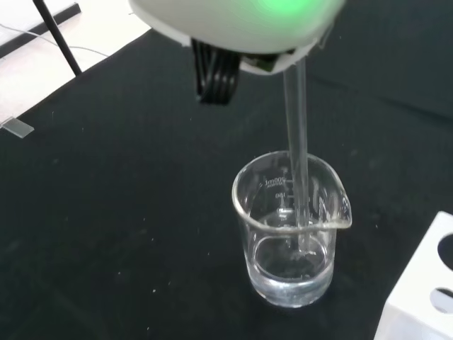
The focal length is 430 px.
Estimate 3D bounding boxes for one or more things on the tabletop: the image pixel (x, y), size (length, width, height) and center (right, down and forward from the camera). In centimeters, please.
- clear glass beaker: [289, 265]; [6.7, 6.6, 10.0]; [4.3, 4.5, 30.2] cm

